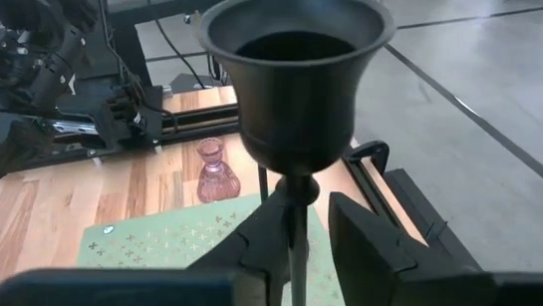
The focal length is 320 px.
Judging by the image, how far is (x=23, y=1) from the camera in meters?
0.285

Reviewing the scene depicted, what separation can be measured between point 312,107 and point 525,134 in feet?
7.454

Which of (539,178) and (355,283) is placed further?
(539,178)

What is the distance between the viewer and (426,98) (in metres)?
2.133

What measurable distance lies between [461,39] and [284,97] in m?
3.355

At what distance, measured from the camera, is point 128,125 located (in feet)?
1.848

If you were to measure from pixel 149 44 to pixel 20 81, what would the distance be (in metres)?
2.966

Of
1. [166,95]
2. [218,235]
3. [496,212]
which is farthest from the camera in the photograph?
[496,212]

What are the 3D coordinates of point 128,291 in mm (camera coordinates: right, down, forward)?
(-16, 15, 36)

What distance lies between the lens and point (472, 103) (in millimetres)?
2066

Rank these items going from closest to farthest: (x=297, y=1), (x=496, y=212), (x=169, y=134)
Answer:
(x=297, y=1) < (x=169, y=134) < (x=496, y=212)

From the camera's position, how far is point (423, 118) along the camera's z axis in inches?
77.75

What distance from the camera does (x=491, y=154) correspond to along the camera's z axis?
5.584 ft

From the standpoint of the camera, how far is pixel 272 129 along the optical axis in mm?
76

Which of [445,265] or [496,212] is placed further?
[496,212]

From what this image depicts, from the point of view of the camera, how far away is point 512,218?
1395 millimetres

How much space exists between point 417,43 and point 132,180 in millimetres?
2868

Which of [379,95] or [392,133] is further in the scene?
[379,95]

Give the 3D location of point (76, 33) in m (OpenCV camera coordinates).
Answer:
(-0.211, -0.129, 0.351)

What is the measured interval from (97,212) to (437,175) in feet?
5.158

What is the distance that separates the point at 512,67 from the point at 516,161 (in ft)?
3.810

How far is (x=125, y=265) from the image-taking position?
0.888 ft

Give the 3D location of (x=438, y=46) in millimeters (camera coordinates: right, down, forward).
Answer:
(1435, -914, 2716)
